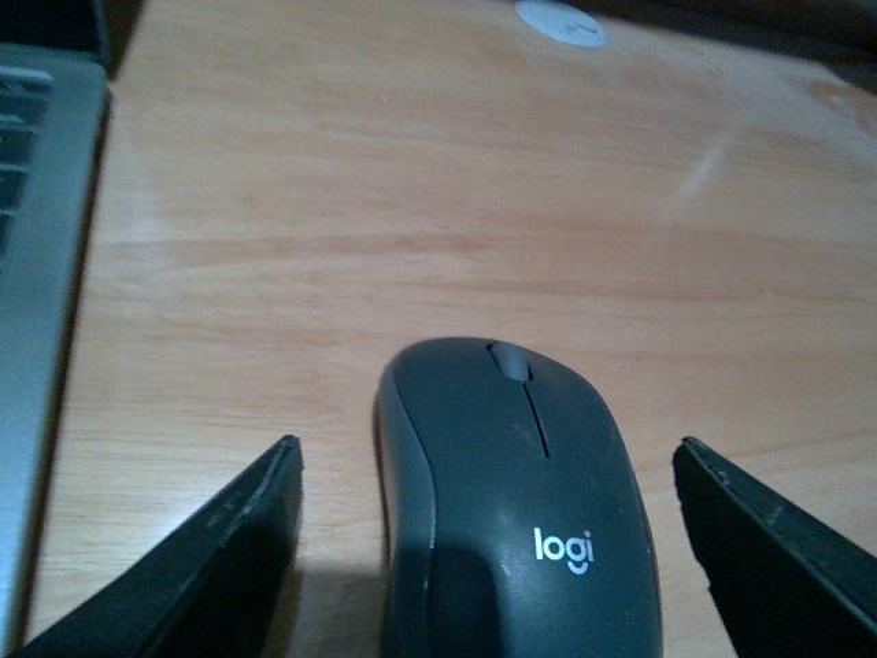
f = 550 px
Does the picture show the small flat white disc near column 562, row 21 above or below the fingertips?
above

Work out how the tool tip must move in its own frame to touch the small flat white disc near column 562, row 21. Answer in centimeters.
right: 8.0 centimeters, up: 7.0 centimeters, forward: 38.0 centimeters

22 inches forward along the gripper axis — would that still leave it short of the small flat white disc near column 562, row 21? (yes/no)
no

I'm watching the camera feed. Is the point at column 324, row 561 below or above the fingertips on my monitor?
below

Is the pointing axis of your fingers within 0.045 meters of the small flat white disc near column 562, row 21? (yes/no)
no

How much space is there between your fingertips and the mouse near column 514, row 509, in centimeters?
1.5 centimeters

